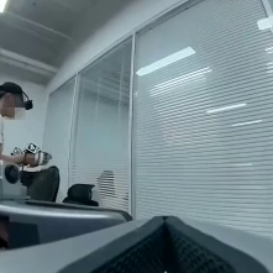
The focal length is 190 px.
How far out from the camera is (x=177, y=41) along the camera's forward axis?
3.917 ft

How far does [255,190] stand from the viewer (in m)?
0.749

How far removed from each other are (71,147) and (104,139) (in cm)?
66.3

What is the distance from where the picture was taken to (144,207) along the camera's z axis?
124.0 centimetres

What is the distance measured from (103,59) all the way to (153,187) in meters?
1.420

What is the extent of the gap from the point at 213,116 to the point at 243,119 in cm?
17.3

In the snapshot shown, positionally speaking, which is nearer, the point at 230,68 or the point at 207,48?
the point at 230,68

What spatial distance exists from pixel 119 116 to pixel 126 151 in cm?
31.1

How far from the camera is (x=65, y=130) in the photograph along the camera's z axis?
234.5 cm

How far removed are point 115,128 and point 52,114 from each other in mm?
1703

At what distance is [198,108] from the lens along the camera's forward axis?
1.024 metres

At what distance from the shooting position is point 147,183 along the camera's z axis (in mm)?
1242

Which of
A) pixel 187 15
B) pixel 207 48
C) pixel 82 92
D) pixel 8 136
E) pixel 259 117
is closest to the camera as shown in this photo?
pixel 259 117

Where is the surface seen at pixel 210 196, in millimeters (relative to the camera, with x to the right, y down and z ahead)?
(385, 327, 911)

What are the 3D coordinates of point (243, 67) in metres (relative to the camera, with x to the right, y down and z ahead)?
(0.561, -0.367, 0.837)

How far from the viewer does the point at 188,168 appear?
1.028 meters

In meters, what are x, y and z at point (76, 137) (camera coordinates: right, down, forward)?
(-0.665, 0.017, 2.074)

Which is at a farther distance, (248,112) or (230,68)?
(230,68)

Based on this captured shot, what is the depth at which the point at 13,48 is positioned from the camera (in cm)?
278.2

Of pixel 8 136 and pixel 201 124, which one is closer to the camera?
pixel 201 124

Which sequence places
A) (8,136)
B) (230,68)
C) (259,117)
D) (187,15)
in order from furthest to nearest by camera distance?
1. (8,136)
2. (187,15)
3. (230,68)
4. (259,117)

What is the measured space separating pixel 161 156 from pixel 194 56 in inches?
26.77

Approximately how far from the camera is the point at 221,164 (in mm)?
887
